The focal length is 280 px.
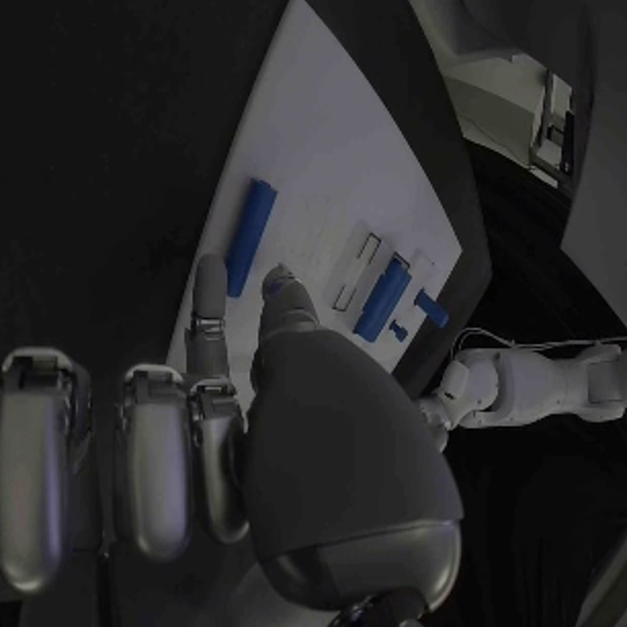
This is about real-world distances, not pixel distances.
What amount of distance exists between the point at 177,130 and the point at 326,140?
3.42 inches

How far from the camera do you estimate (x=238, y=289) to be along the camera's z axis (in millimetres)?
142

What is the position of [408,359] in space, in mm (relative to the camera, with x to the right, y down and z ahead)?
(164, 60, 466)

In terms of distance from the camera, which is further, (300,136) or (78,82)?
(300,136)

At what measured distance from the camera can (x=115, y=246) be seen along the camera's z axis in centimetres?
10.4

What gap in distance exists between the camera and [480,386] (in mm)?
418

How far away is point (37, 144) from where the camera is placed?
63 millimetres

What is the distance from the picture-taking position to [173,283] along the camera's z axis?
13.4 cm

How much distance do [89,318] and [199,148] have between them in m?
0.087

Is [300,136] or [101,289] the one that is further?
[300,136]

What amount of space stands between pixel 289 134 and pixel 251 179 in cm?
2.9

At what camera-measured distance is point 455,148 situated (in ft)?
0.876

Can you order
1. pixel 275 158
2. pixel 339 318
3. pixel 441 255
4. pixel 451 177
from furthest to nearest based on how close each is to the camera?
pixel 441 255
pixel 451 177
pixel 339 318
pixel 275 158

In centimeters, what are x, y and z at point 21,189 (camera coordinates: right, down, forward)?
(-11.0, -4.4, 6.4)

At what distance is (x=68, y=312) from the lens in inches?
3.87

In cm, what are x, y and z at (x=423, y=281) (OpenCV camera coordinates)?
(13.9, -3.3, 34.3)

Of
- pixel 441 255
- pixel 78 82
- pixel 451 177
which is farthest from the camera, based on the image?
pixel 441 255

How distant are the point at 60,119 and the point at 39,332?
3.24 inches

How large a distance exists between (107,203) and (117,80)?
0.140 ft

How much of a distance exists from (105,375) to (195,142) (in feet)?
0.378

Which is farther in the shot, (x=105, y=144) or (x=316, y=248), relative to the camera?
(x=316, y=248)

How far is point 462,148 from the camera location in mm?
277

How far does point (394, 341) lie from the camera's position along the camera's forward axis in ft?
1.228
